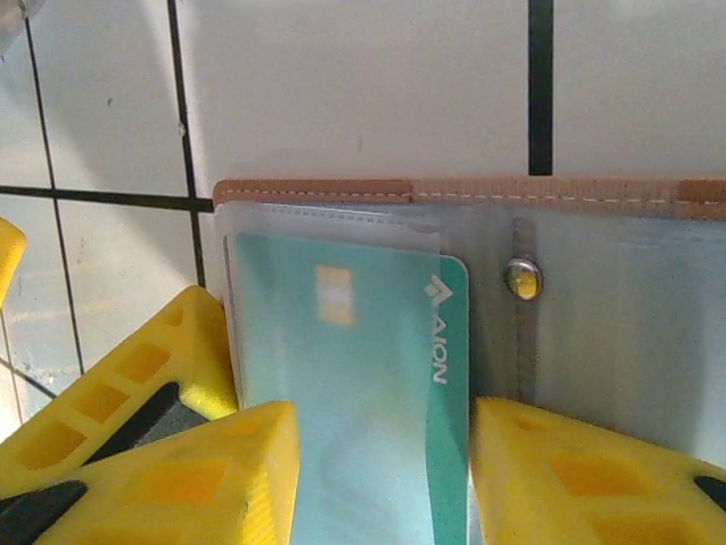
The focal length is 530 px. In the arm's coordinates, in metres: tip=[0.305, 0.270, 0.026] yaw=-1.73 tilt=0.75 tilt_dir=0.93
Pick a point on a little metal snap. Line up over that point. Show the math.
Little metal snap: pixel (522, 279)
Where the gripper would land: (400, 415)
Error right in the image ≈ 0.021 m
Error up in the image ≈ 0.028 m
Image right, in the arm's axes = (cos(yaw), sin(yaw)) = (cos(-1.73), sin(-1.73)) = (-0.159, -0.987)
Image up, in the arm's axes = (-sin(yaw), cos(yaw)) = (0.987, -0.159)
Move = error right · image right + error up · image up = 0.021 · (-0.159, -0.987) + 0.028 · (0.987, -0.159) = (0.024, -0.025) m
Target = tip + move = (0.305, 0.270) + (0.024, -0.025) = (0.329, 0.245) m
Length of the move = √(0.024² + (-0.025)²) = 0.035 m
Lined up to begin with (within 0.02 m)? 0.035 ≥ 0.02, so no
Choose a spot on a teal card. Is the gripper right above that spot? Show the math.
Teal card: pixel (348, 362)
Where the gripper would land: (400, 415)
Error right in the image ≈ -0.011 m
Error up in the image ≈ 0.008 m
Image right, in the arm's axes = (cos(yaw), sin(yaw)) = (cos(-1.73), sin(-1.73)) = (-0.159, -0.987)
Image up, in the arm's axes = (-sin(yaw), cos(yaw)) = (0.987, -0.159)
Move = error right · image right + error up · image up = -0.011 · (-0.159, -0.987) + 0.008 · (0.987, -0.159) = (0.010, 0.010) m
Target = tip + move = (0.305, 0.270) + (0.010, 0.010) = (0.315, 0.280) m
Length of the move = √(0.010² + 0.010²) = 0.014 m
Lined up (within 0.02 m)? 0.014 < 0.02, so yes
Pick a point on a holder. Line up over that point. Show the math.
Holder: pixel (639, 309)
Where the gripper would land: (400, 415)
Error right in the image ≈ 0.037 m
Error up in the image ≈ 0.025 m
Image right, in the arm's axes = (cos(yaw), sin(yaw)) = (cos(-1.73), sin(-1.73)) = (-0.159, -0.987)
Image up, in the arm's axes = (-sin(yaw), cos(yaw)) = (0.987, -0.159)
Move = error right · image right + error up · image up = 0.037 · (-0.159, -0.987) + 0.025 · (0.987, -0.159) = (0.019, -0.040) m
Target = tip + move = (0.305, 0.270) + (0.019, -0.040) = (0.324, 0.230) m
Length of the move = √(0.019² + (-0.040)²) = 0.044 m
Lined up to begin with (within 0.02 m)? 0.044 ≥ 0.02, so no
